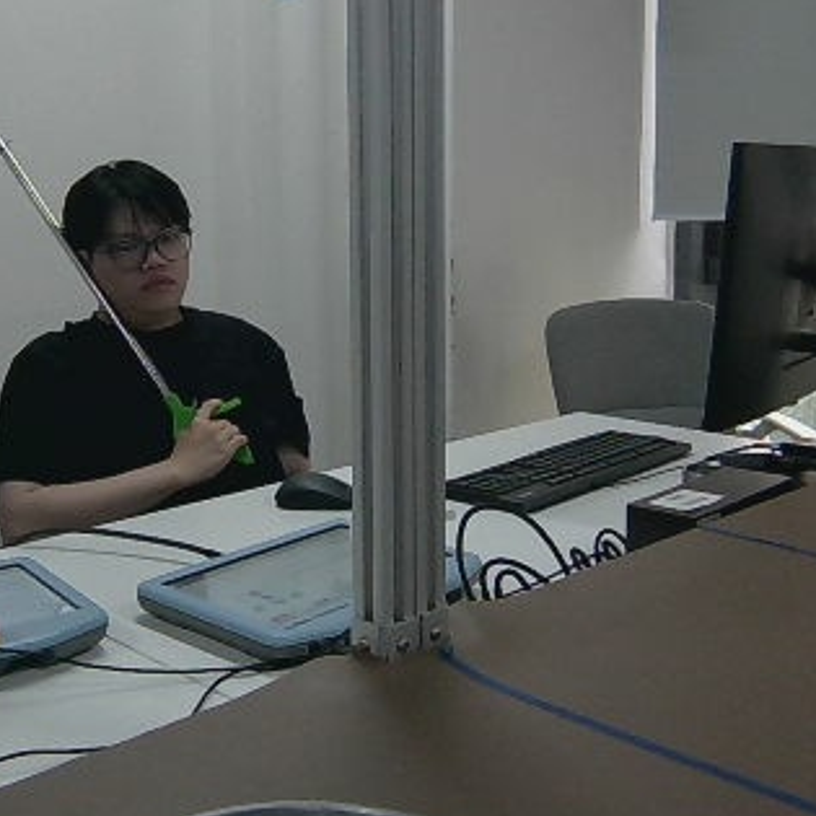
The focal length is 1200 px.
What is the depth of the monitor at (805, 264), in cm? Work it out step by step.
Actual span ≈ 31.3 cm
Edge pixels: (794, 403), (815, 148)
Span in the image = √((815 - 794)² + (403 - 148)²) = 256 px
Distance = focal length × actual span / span in the image = 1200 × 31.3 / 256 = 146.7 cm
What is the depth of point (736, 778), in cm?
63.8
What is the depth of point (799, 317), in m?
1.466
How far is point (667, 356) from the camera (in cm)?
267.9
